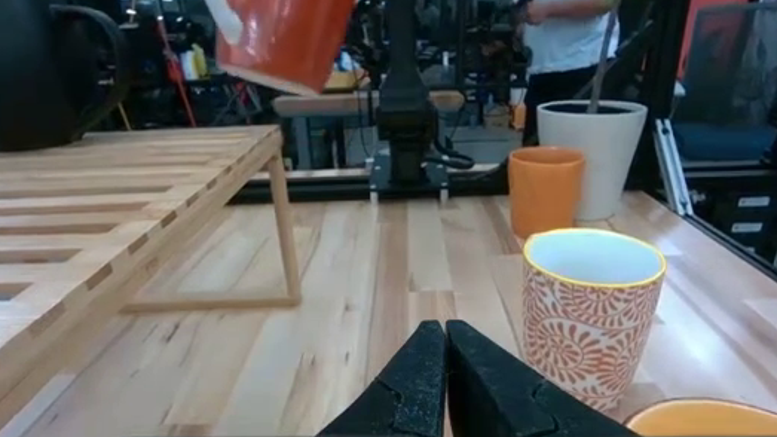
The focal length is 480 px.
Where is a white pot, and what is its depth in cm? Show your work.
Position in the image: (603, 134)
Edge pixels: (592, 115), (592, 219)
Size in pixels = 219 - 115 = 104 px
Physical size ≈ 14.8 cm
Distance from the camera = focal length * physical size / size in pixels = 480 * 14.8 / 104 = 68.3 cm
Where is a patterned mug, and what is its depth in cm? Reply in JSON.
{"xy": [596, 269], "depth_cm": 34.9}
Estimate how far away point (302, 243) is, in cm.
65.1
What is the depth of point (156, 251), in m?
0.21
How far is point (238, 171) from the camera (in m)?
0.32
